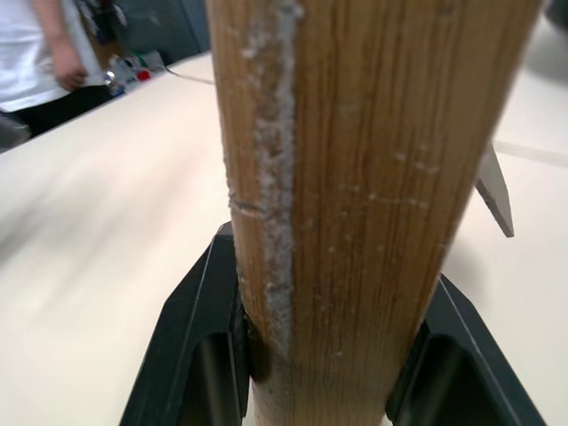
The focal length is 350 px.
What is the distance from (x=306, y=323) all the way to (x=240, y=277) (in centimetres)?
1.3

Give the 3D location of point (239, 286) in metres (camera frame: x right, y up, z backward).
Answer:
(-0.007, -0.013, -0.060)

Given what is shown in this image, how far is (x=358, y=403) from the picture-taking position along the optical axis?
6.6cm

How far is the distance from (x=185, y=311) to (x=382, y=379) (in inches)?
1.46

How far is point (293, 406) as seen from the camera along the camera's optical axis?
67mm

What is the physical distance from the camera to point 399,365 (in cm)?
6.2

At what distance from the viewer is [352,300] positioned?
5.3 cm

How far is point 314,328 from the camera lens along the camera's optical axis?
55 mm

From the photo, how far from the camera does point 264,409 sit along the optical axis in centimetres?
7.1

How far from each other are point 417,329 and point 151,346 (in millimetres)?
44

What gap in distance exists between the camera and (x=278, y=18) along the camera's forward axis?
3.6cm

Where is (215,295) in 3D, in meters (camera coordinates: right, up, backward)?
(-0.011, -0.015, -0.062)

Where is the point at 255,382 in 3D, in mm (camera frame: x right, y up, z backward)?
(-5, -34, -69)

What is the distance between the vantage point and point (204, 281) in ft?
0.214

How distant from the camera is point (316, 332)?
0.056 meters

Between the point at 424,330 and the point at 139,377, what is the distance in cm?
4.7
